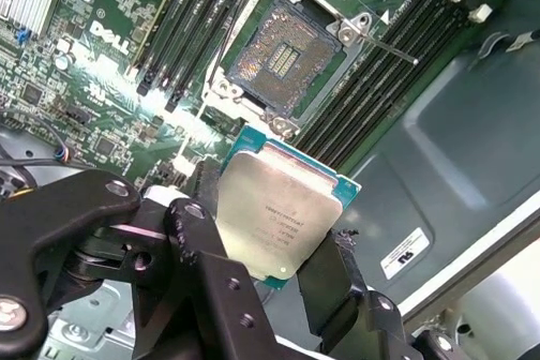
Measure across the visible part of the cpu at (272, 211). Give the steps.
Real size ≈ 4.4 cm
Edges: (217, 180), (323, 240)
Size in pixels = √((323 - 217)² + (240 - 180)²) = 122 px
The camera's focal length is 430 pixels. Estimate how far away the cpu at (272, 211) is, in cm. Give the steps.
Distance = focal length · real size / size in pixels = 430 · 4.4 / 122 = 15.5 cm
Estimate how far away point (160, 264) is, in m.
0.110
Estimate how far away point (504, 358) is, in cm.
34.5
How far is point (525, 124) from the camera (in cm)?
20.3
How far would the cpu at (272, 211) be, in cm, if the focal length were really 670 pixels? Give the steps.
Distance = focal length · real size / size in pixels = 670 · 4.4 / 122 = 24.2 cm
